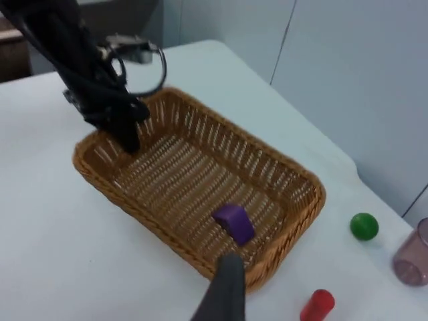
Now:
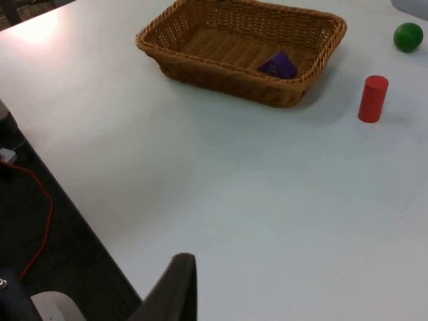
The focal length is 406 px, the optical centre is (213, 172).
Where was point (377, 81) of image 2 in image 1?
[323, 297]
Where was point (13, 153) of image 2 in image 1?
out of view
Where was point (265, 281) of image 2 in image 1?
out of view
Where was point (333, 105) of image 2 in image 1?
[279, 293]
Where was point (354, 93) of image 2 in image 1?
[301, 281]
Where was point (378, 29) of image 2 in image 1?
[339, 202]
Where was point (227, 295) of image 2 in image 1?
out of view
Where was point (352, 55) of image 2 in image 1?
[309, 230]
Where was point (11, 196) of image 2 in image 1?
out of view
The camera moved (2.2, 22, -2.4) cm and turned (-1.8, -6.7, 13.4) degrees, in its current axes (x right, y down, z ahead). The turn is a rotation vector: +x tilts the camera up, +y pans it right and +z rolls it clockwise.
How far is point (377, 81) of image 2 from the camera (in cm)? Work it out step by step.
In image 1: (323, 297)
Lens distortion: small
Without the rotation = (323, 297) rotated by (1.8, 6.7, -13.4) degrees = (400, 253)
Disparity in y = 253 - 81 = 172 px
Pixels from centre = 253 - 172 = 81 px
Depth = (focal length · move down - pixels from centre · move ahead) / disparity = (406 · 22 - 81 · (-2.4)) / 172 = (8932 - (-194.4)) / 172 = 9126.4 / 172 = 53.1 cm
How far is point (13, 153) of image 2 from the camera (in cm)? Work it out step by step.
In image 1: out of view, so can't triangulate
Depth ≈ 169.1 cm
